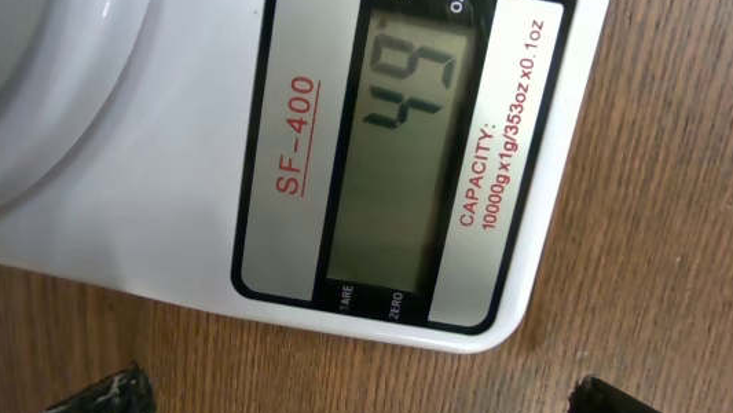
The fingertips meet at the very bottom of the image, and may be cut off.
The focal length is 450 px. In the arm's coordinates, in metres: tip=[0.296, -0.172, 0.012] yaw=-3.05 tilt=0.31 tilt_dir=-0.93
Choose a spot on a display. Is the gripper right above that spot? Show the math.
Display: pixel (418, 48)
Where the gripper would land: (379, 355)
Offset right in the image ≈ 0.009 m
Offset up in the image ≈ 0.072 m
Image right, in the arm's axes = (cos(yaw), sin(yaw)) = (cos(-3.05), sin(-3.05)) = (-0.996, -0.091)
Image up, in the arm's axes = (-sin(yaw), cos(yaw)) = (0.091, -0.996)
Move = offset right × image right + offset up × image up = 0.009 × (-0.996, -0.091) + 0.072 × (0.091, -0.996) = (-0.002, -0.073) m
Target = tip + move = (0.296, -0.172) + (-0.002, -0.073) = (0.294, -0.245) m
Length of the move = √((-0.002)² + (-0.073)²) = 0.073 m
Lined up (within 0.02 m)? 0.073 ≥ 0.02, so no
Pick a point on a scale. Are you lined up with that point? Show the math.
Scale: pixel (311, 192)
Where the gripper would land: (379, 355)
Offset right in the image ≈ -0.011 m
Offset up in the image ≈ 0.044 m
Image right, in the arm's axes = (cos(yaw), sin(yaw)) = (cos(-3.05), sin(-3.05)) = (-0.996, -0.091)
Image up, in the arm's axes = (-sin(yaw), cos(yaw)) = (0.091, -0.996)
Move = offset right × image right + offset up × image up = -0.011 × (-0.996, -0.091) + 0.044 × (0.091, -0.996) = (0.015, -0.043) m
Target = tip + move = (0.296, -0.172) + (0.015, -0.043) = (0.311, -0.215) m
Length of the move = √(0.015² + (-0.043)²) = 0.046 m
Lined up (within 0.02 m)? 0.046 ≥ 0.02, so no
